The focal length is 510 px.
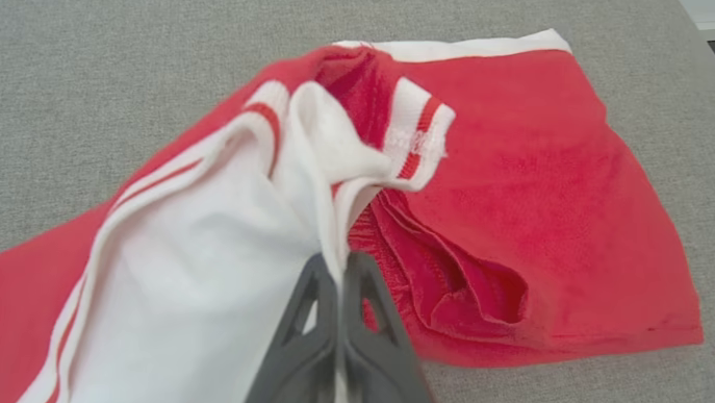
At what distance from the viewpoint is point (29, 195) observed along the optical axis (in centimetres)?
24.8

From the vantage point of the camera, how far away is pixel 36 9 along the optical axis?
318 millimetres

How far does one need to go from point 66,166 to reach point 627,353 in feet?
0.927

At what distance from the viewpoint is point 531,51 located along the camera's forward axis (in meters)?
0.264

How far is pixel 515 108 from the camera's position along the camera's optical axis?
24.2cm

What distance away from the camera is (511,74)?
0.251 metres

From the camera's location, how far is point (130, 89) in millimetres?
282

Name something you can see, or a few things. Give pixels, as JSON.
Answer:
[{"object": "white sleeve", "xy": [181, 299]}]

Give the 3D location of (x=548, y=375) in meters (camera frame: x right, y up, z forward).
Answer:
(0.083, -0.076, 0.220)

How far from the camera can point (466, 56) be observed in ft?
0.814

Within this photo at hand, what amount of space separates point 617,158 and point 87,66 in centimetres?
28.7

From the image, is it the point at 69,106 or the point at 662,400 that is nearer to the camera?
the point at 662,400

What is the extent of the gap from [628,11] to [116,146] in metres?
0.331

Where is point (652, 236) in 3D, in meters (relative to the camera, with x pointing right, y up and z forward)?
(0.131, -0.016, 0.224)

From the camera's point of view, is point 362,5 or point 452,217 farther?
point 362,5

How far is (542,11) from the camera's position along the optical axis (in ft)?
1.089

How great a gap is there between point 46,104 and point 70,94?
0.53 inches

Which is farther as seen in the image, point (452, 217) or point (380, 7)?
point (380, 7)
